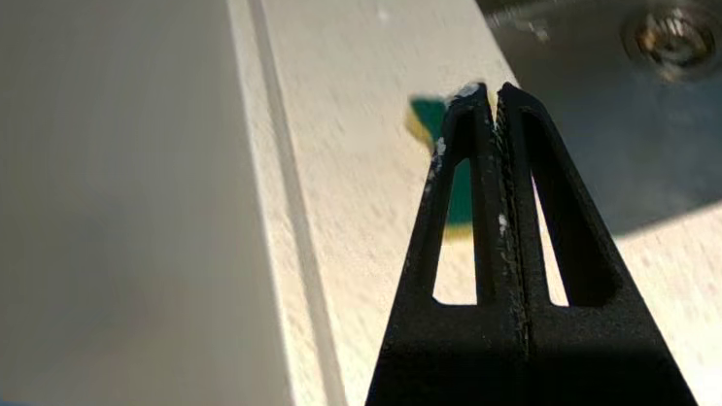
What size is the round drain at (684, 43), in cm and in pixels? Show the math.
True size: about 10.0 cm
Edge pixels: (642, 15), (717, 66)
Size in the image = sqrt((717 - 642)^2 + (66 - 15)^2) = 91 px
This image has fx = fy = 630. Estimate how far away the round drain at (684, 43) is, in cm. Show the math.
Depth = focal length * true size / size in the image = 630 * 10.0 / 91 = 69.2 cm
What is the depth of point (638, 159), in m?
0.617
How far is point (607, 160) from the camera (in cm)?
61.8
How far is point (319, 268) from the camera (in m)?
0.358
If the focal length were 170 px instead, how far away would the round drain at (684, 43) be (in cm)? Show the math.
Depth = focal length * true size / size in the image = 170 * 10.0 / 91 = 18.7 cm
